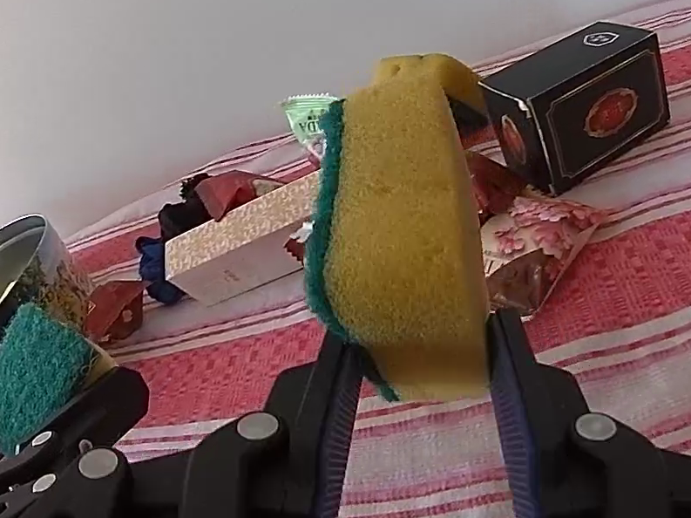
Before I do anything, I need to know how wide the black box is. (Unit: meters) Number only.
0.07
